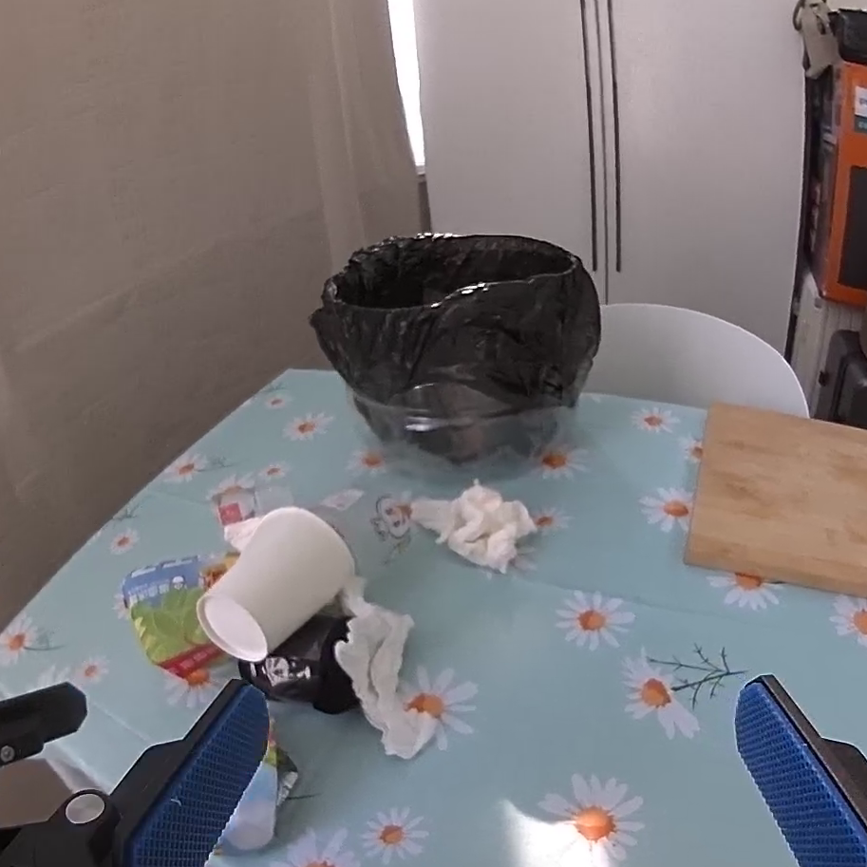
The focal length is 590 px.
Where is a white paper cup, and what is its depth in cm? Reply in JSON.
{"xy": [294, 564], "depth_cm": 35.0}
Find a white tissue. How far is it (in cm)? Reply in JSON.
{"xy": [484, 526], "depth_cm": 46.0}
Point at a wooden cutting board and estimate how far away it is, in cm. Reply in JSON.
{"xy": [790, 500], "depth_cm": 47.2}
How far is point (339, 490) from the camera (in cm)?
56.6
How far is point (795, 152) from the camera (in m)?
1.05
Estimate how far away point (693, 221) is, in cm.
127.2
